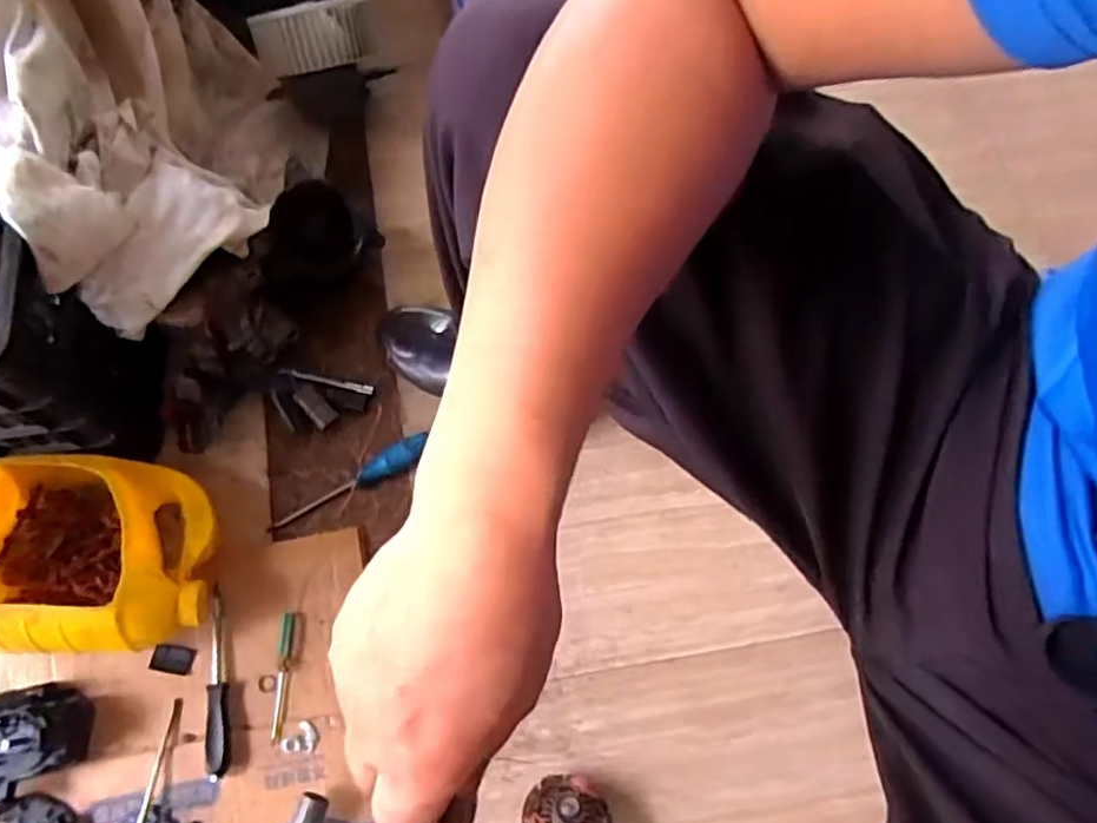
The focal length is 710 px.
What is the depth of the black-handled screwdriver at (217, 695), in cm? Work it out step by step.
Opposite edges: (219, 593), (217, 779)
Real size across the view ~ 17.8 cm
Apparent size = sqrt((219 - 217)**2 + (779 - 593)**2) = 186 px
Depth = focal length * real size / apparent size = 710 * 17.8 / 186 = 67.9 cm
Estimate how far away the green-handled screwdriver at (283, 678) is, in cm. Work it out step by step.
Opposite edges: (291, 611), (274, 744)
Real size across the view ~ 13.1 cm
Apparent size = sqrt((291 - 274)**2 + (744 - 611)**2) = 134 px
Depth = focal length * real size / apparent size = 710 * 13.1 / 134 = 69.4 cm
